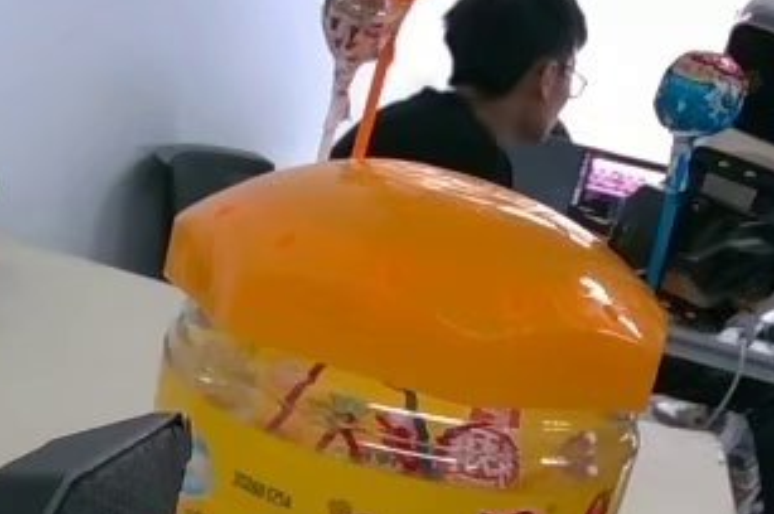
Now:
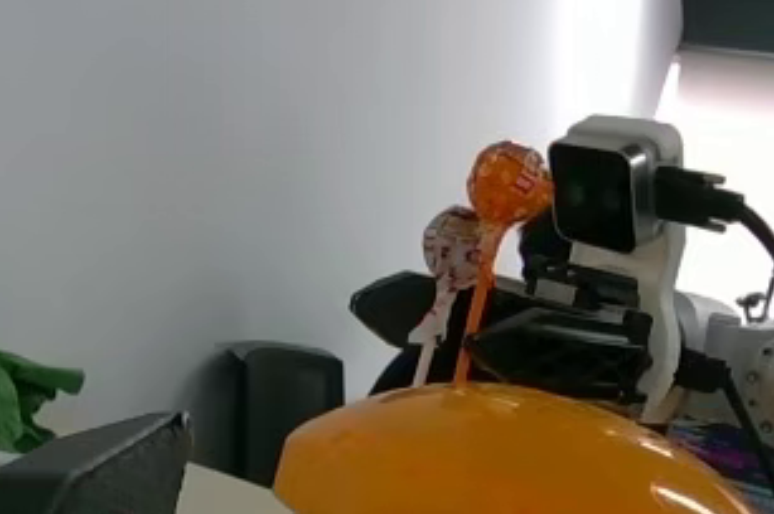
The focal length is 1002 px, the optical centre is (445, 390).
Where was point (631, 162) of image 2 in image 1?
moved
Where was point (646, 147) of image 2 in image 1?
moved
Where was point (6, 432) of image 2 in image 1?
out of view
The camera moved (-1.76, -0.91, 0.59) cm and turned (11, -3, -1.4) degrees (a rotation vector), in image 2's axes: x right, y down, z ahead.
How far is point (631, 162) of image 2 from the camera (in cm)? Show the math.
In image 1: it moved, so can't triangulate
Depth: about 34.0 cm
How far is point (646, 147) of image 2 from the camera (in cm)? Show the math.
In image 1: it moved, so can't triangulate
Depth: about 35.1 cm
